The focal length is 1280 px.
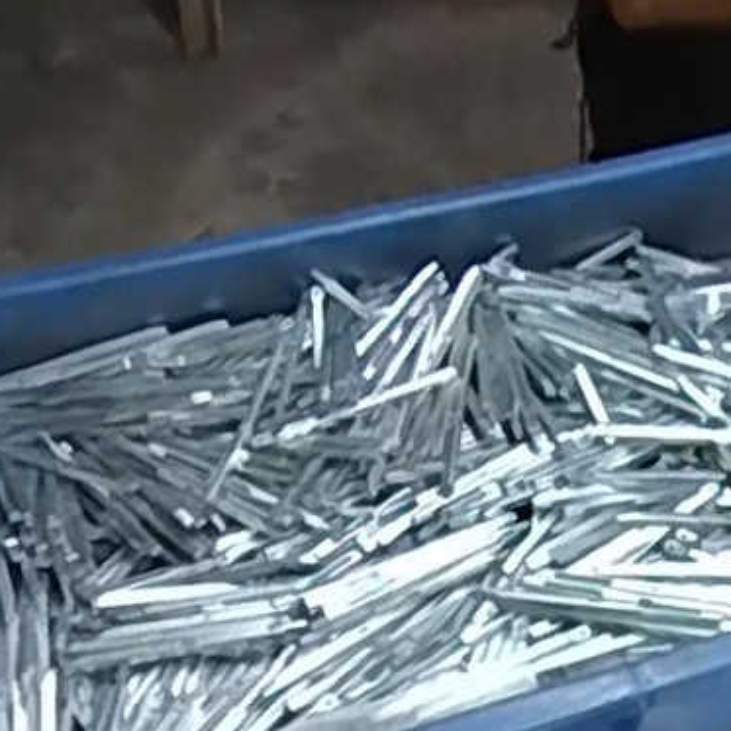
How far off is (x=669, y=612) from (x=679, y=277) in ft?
0.682

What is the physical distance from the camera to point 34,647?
463 millimetres

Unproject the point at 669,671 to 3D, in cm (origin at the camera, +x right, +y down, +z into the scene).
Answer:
(9.4, 9.5, 38.5)

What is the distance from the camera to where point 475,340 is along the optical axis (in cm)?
55.5

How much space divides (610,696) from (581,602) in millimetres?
78

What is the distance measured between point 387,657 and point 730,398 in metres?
0.176

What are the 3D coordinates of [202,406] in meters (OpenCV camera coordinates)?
(-0.065, 0.018, 0.525)

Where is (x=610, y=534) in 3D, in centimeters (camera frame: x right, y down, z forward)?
(9.4, 6.4, 48.2)

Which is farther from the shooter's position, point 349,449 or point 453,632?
point 349,449

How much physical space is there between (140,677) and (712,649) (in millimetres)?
206

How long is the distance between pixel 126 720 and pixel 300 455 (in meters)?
0.124

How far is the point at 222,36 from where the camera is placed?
74.89 inches

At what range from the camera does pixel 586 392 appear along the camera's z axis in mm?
525

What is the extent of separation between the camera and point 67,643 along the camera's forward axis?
468mm

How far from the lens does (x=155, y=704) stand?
1.501 feet

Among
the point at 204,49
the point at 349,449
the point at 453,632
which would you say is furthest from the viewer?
the point at 204,49

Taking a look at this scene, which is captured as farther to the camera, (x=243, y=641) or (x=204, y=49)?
(x=204, y=49)

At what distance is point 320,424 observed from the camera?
20.42 inches

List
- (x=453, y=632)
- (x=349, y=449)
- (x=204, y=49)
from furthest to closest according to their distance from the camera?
(x=204, y=49)
(x=349, y=449)
(x=453, y=632)

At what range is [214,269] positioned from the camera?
565 mm

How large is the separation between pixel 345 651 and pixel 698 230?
310mm

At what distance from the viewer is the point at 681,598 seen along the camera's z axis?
45.3 centimetres
